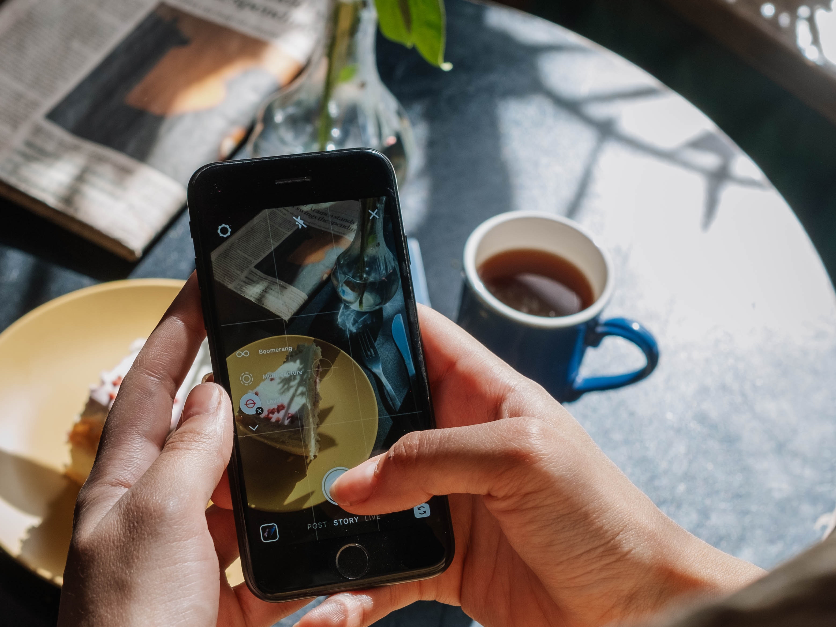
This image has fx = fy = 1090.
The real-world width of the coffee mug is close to 0.086 m.
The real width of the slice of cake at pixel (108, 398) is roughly 0.050 m.
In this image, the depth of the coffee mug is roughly 0.600 m.
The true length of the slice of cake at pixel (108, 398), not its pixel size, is 0.105 m.
